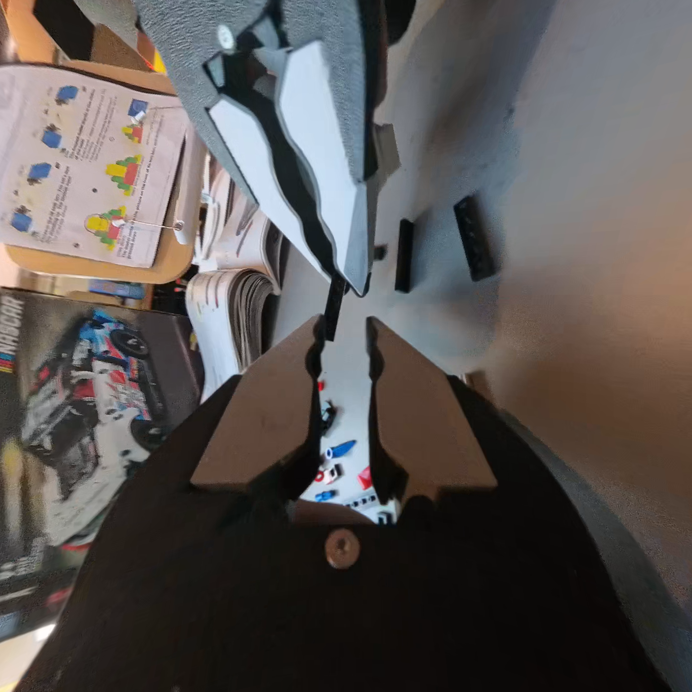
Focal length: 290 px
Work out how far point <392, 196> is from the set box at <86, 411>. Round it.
50 centimetres
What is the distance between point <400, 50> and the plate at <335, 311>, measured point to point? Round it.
18 centimetres
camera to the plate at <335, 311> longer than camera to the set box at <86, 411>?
no
